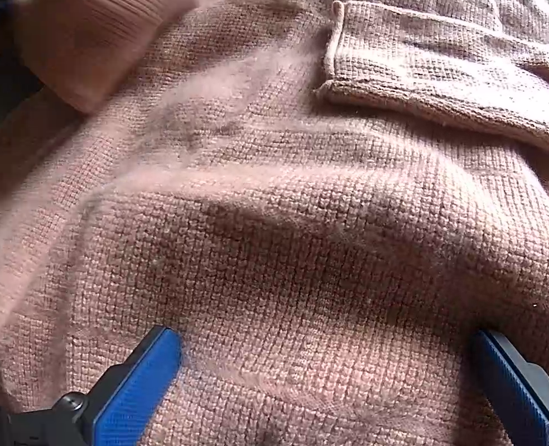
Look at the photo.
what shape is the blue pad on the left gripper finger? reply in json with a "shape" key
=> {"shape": "rectangular"}
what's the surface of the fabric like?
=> bumpy knit texture
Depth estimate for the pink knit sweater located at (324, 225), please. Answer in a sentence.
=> Seen from the camera, the pink knit sweater located at (324, 225) lies at a depth of 9.4 cm.
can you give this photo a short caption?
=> a robot gripper with blue pads reaches over a crumpled pinkish knit garment.
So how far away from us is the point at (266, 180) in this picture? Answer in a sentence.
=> In camera coordinates, the point at (266, 180) has a depth of 10.6 cm.
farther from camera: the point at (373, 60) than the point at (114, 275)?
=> yep
